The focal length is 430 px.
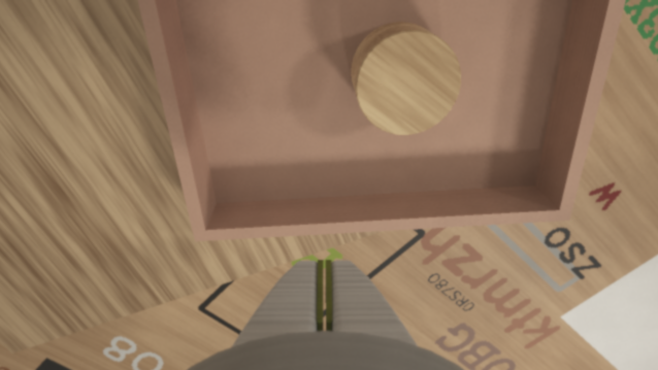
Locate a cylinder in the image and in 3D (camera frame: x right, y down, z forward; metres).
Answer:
(405, 78), at (0.026, -0.036, 0.145)

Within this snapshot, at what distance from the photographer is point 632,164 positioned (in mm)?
193

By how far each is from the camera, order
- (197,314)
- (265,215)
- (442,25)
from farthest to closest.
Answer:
(197,314), (265,215), (442,25)

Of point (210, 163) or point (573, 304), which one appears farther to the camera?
point (573, 304)

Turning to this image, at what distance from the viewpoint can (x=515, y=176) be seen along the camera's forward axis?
0.19 m

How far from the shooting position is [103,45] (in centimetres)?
16.2

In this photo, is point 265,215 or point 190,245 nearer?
point 265,215

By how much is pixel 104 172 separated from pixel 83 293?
73mm

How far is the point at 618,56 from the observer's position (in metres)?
0.17

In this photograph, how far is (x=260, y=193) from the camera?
190 mm

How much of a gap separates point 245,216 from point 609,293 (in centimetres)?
19.7

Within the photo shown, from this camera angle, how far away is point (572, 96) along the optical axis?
159 millimetres

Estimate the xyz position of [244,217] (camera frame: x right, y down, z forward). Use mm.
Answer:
(-35, 14, 179)

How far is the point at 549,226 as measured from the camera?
207mm

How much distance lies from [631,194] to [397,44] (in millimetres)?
143

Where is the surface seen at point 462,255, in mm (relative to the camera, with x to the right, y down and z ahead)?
(67, 35, 214)

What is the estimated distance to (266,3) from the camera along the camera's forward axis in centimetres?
15.4
